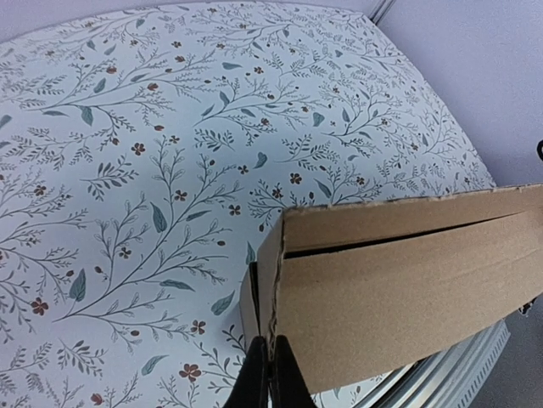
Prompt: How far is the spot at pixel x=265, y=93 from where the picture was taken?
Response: about 41.7 cm

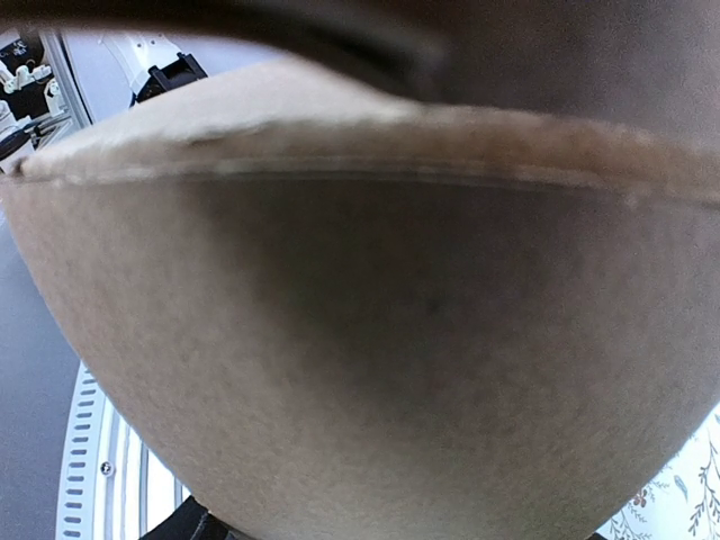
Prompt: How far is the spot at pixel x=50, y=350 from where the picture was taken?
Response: about 29.3 cm

